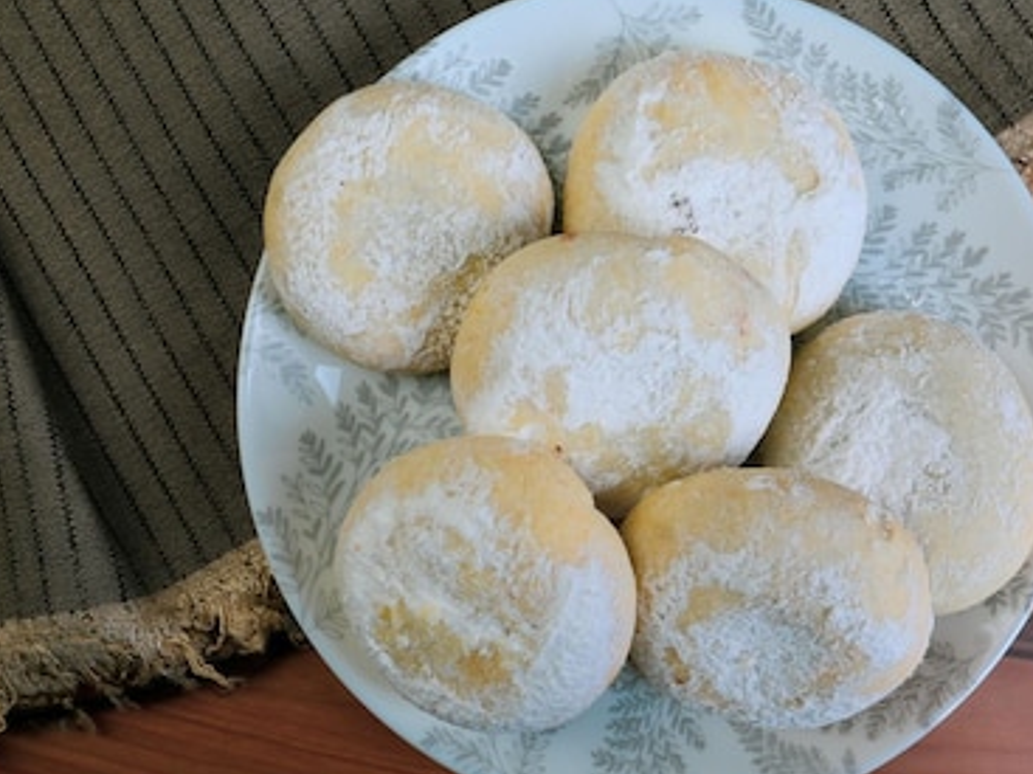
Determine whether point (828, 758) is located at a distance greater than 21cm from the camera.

yes

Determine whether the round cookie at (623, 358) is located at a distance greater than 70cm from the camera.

no

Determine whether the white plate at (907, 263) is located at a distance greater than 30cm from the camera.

yes

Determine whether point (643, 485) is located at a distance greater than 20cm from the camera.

yes

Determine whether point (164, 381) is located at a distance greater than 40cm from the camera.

yes

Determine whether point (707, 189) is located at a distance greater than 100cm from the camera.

no

